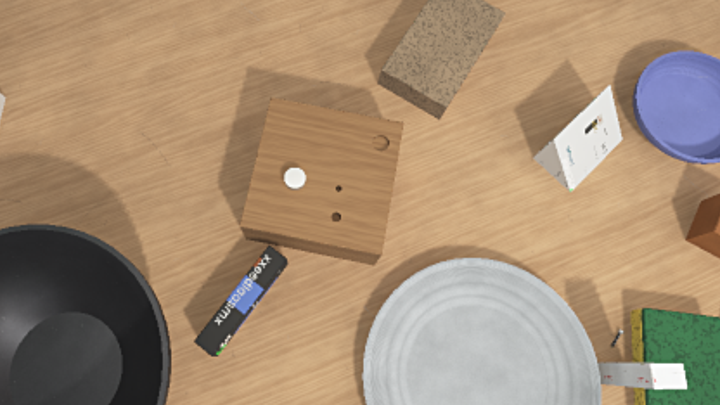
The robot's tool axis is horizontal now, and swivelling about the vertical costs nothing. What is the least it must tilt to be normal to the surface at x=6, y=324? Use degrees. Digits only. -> 48
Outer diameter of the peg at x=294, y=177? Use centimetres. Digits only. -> 2
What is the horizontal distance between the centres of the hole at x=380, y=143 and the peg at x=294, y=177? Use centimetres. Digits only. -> 9
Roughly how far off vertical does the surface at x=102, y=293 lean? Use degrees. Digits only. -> 45
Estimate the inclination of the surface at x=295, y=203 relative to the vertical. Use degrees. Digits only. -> 90
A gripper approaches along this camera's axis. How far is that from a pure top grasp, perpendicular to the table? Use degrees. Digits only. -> 15
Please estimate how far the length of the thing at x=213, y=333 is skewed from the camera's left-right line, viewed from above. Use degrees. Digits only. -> 54
